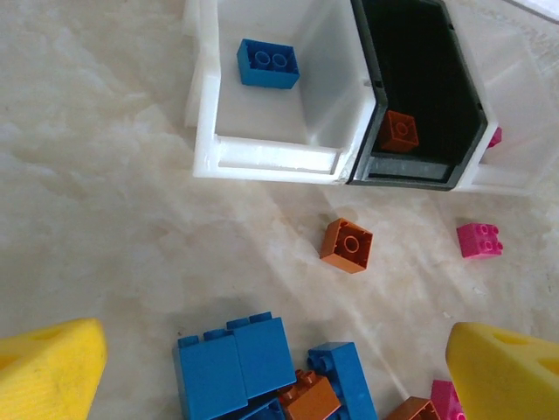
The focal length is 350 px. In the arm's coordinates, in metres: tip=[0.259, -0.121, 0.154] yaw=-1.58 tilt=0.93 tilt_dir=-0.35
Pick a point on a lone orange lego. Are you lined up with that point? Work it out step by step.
Lone orange lego: at (347, 245)
Spot straight below the gripper: (191, 348)
Gap right in the picture ≈ 0.116 m
Gap up in the picture ≈ 0.078 m
Picture right, in the arm's axes = (cos(yaw), sin(yaw)) = (cos(-1.58), sin(-1.58)) = (-0.009, -1.000)
Picture up, in the arm's axes = (-sin(yaw), cos(yaw)) = (1.000, -0.009)
Move = gap right × picture right + gap up × picture up = 0.116 × (-0.009, -1.000) + 0.078 × (1.000, -0.009) = (0.077, -0.117) m
Goal = tip + move = (0.259, -0.121) + (0.077, -0.117) = (0.336, -0.238) m
Length of the move = √(0.077² + (-0.117)²) = 0.140 m
Lined up (within 0.02 m)? 0.140 ≥ 0.02, so no
